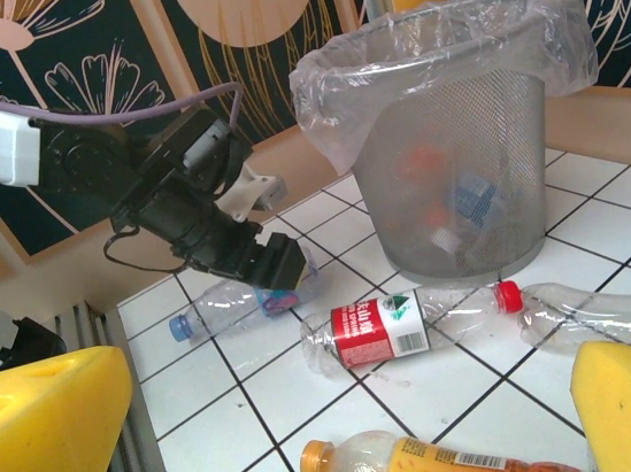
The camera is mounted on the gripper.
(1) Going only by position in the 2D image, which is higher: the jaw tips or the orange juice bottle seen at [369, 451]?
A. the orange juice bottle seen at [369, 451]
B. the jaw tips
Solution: B
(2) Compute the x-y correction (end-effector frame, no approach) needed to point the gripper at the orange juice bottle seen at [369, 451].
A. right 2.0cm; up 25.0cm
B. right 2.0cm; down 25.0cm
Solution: B
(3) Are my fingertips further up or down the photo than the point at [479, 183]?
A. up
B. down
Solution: B
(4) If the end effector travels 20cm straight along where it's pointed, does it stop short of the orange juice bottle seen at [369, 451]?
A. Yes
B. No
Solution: B
